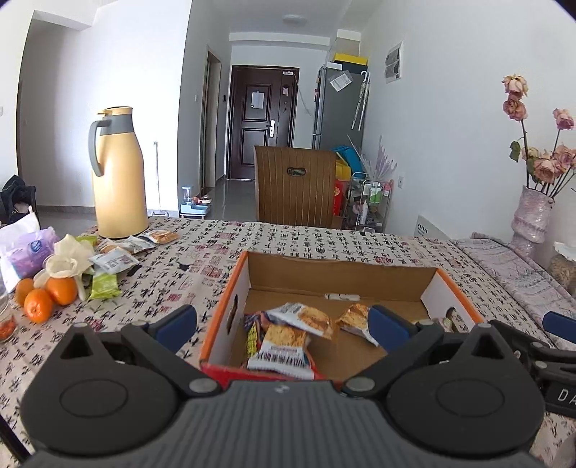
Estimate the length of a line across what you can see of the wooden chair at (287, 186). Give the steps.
Actual span ≈ 37.2 cm
Opposite edges: (255, 184), (334, 189)
Span in the image = √((334 - 255)² + (189 - 184)²) = 79 px
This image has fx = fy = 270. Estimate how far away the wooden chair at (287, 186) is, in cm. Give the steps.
Distance = focal length × actual span / span in the image = 270 × 37.2 / 79 = 127.1 cm
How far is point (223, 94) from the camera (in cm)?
379.7
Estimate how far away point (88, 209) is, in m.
2.693
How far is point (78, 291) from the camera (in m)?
0.335
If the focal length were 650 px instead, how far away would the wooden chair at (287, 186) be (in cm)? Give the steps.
Distance = focal length × actual span / span in the image = 650 × 37.2 / 79 = 306.1 cm
